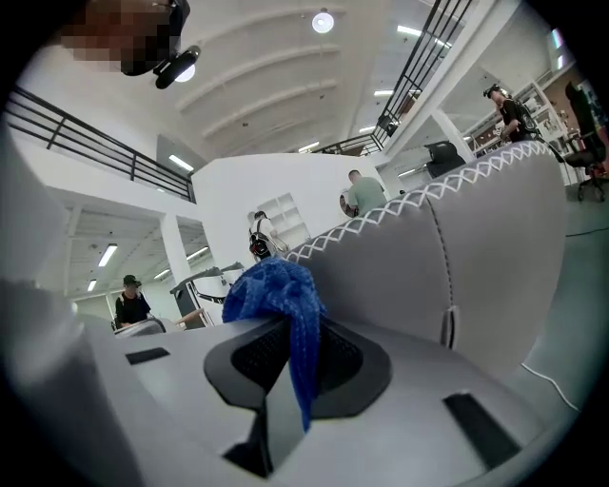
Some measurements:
How far is pixel (307, 211) from where the picture was taken?
A) 2.72m
B) 1.41m
A)
How far does the camera sit from pixel (319, 180)?
A) 1.90m
B) 2.79m
C) 4.10m
D) 1.29m
B)
how far is it pixel (176, 242) to pixel (229, 212)
A) 3.29m
B) 5.46m
C) 1.19m
D) 1.98m
C)
